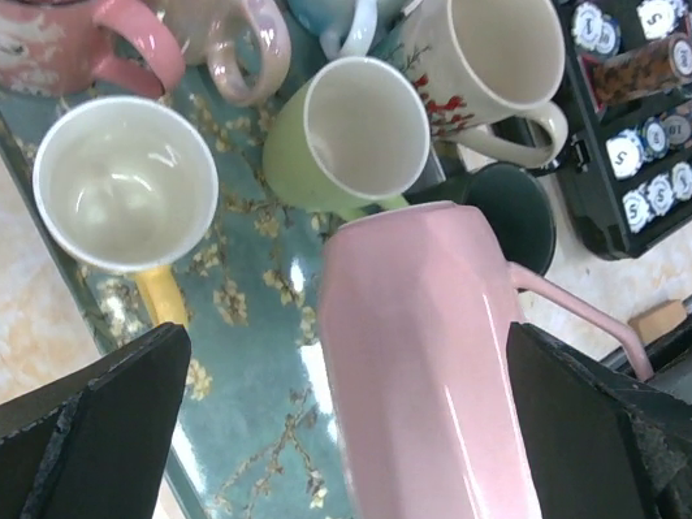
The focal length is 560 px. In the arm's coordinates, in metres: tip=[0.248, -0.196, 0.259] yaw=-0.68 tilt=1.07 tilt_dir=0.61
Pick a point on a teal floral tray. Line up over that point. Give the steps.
Teal floral tray: at (254, 463)
Where the gripper would land: (178, 339)
Gap right in the image ~ 0.054 m
Gap up in the image ~ -0.083 m
Image right, in the arm's axes = (cos(yaw), sin(yaw)) = (cos(-0.68), sin(-0.68)) = (0.778, -0.629)
Image up, in the arm's axes = (-sin(yaw), cos(yaw)) = (0.629, 0.778)
Move = gap right * image right + gap up * image up = 0.054 * (0.778, -0.629) + (-0.083) * (0.629, 0.778) = (-0.010, -0.099) m
Goal = tip + move = (0.248, -0.196) + (-0.010, -0.099) = (0.238, -0.295) m
Length of the move = sqrt((-0.010)**2 + (-0.099)**2) = 0.100 m
Lined up before moving (within 0.02 m)? 0.100 >= 0.02, so no
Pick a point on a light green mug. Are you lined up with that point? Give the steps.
Light green mug: at (346, 147)
Where the gripper would land: (178, 339)
Gap right in the image ~ 0.097 m
Gap up in the image ~ 0.130 m
Image right, in the arm's axes = (cos(yaw), sin(yaw)) = (cos(-0.68), sin(-0.68)) = (0.778, -0.629)
Image up, in the arm's axes = (-sin(yaw), cos(yaw)) = (0.629, 0.778)
Move = gap right * image right + gap up * image up = 0.097 * (0.778, -0.629) + 0.130 * (0.629, 0.778) = (0.157, 0.040) m
Goal = tip + move = (0.248, -0.196) + (0.157, 0.040) = (0.405, -0.156) m
Length of the move = sqrt(0.157**2 + 0.040**2) = 0.162 m
Lined up (within 0.02 m)? 0.162 >= 0.02, so no
